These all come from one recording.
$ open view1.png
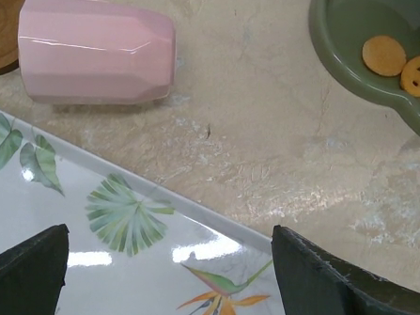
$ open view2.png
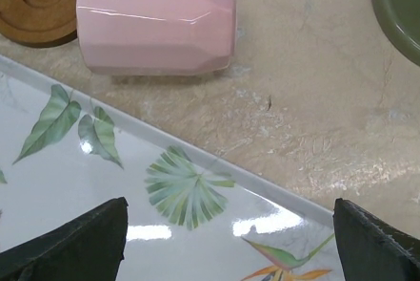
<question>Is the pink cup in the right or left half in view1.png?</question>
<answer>Left</answer>
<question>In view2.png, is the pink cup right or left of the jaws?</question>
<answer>Left</answer>
